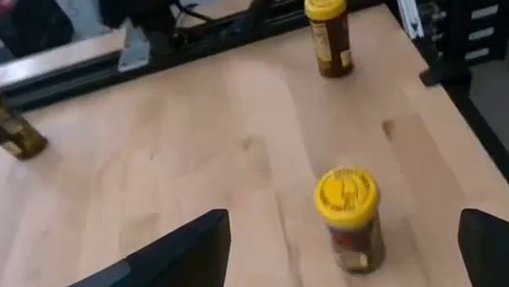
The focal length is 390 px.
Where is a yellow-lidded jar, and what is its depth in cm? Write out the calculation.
Pixel: (347, 194)
Edge pixels: (326, 222), (378, 218)
Apparent size = sqrt((378 - 326)**2 + (222 - 218)**2) = 52 px
True size ~ 4.0 cm
Distance from the camera = focal length * true size / apparent size = 390 * 4.0 / 52 = 30.0 cm
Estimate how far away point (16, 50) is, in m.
2.210
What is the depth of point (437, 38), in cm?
70.2
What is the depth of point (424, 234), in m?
0.376
